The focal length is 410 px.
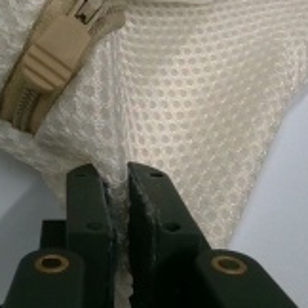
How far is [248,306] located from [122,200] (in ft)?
0.134

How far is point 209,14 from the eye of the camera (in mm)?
160

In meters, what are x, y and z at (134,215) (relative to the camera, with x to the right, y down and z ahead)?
(-0.005, 0.013, 0.090)

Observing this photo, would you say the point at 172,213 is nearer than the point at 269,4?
Yes

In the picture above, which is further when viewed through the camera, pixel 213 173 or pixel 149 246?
pixel 213 173

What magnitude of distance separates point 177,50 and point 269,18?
0.154 feet

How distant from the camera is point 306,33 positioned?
0.169 m

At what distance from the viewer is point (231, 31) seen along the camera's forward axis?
0.521 ft

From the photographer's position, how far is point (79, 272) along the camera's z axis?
6.5 centimetres

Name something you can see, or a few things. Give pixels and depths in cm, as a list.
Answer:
- zip slider [56, 59]: 8.6 cm

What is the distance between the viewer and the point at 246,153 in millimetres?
124

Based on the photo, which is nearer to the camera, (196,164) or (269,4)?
(196,164)

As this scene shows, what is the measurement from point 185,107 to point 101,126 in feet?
0.149

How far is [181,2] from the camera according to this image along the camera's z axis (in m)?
0.156

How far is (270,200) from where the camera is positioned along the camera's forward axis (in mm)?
143

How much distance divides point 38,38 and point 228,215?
6.6 cm

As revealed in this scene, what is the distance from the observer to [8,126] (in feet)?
0.317

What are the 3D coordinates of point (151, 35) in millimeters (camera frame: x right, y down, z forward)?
(-2, -40, 144)
